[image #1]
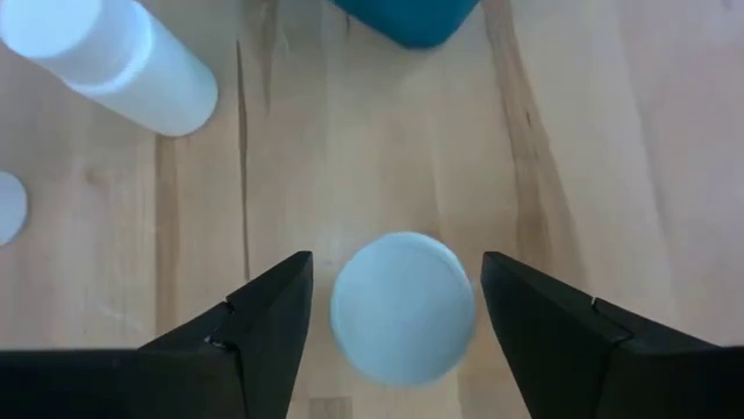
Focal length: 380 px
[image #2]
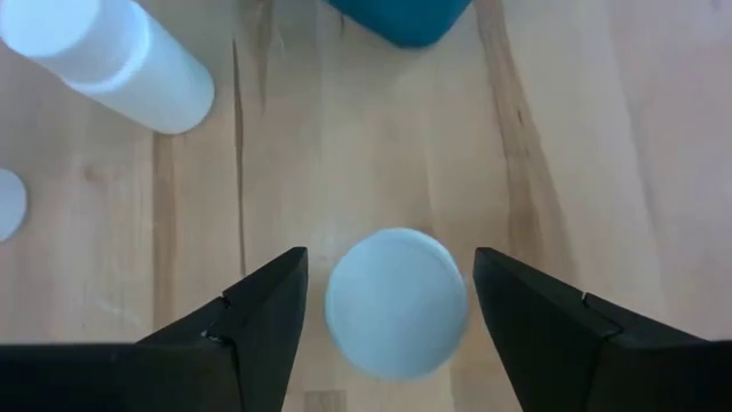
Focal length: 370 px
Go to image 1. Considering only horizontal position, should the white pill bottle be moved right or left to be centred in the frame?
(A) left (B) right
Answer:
(B)
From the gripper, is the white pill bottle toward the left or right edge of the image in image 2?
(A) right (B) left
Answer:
(B)
